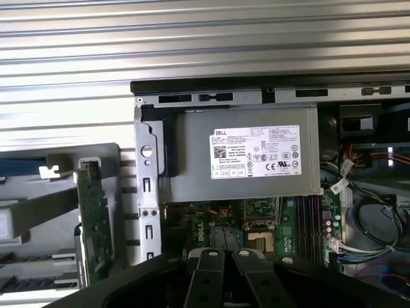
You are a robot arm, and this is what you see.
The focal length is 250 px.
What's the distance from my viewpoint to pixel (381, 29) (cm)? -> About 36.1 cm
How far from the camera would you say the power supply at (192, 176) is (cm)? -> About 21.6 cm
what depth is pixel (217, 118) at
Answer in cm. -> About 21.5 cm
Depth of the printed white label at (255, 152) from the viewer (cm)? -> About 21.6 cm
